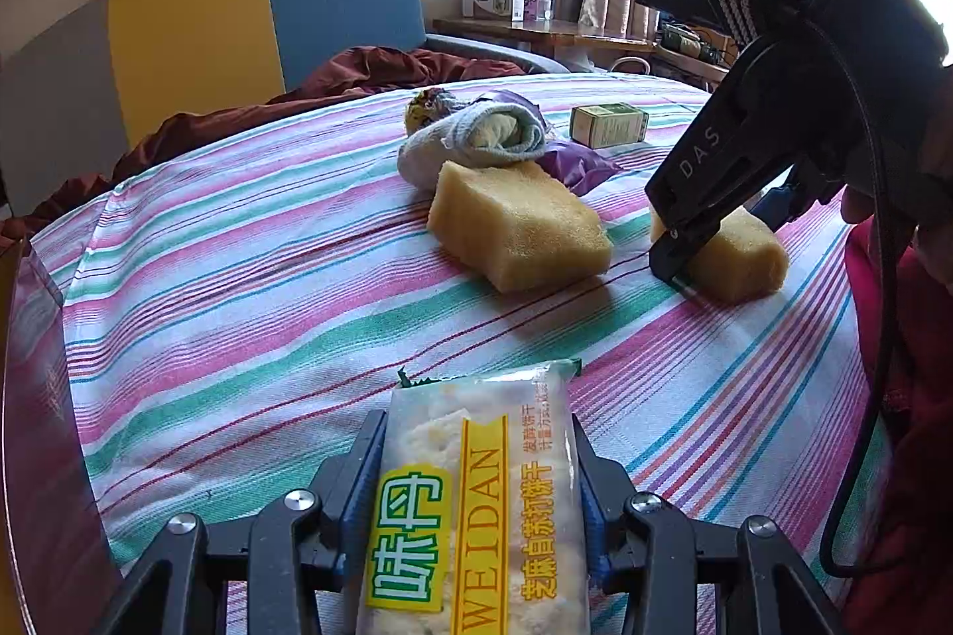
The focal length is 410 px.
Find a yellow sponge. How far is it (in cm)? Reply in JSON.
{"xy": [512, 223], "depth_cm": 15.5}
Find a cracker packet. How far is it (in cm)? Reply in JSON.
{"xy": [472, 618], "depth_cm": 6.4}
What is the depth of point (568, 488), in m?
0.084
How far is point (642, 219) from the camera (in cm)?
22.6
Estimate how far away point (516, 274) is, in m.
0.160
